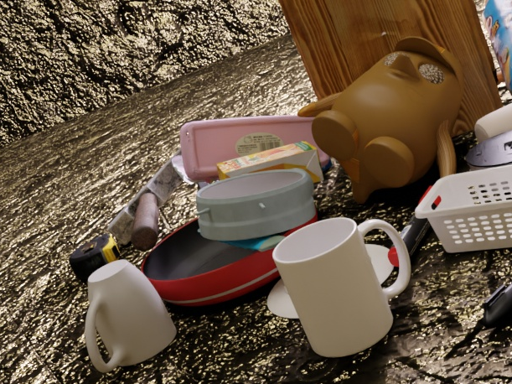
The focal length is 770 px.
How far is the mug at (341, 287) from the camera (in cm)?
64.6
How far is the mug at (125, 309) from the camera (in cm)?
76.5
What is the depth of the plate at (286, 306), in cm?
76.2
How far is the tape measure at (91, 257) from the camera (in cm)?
108.4
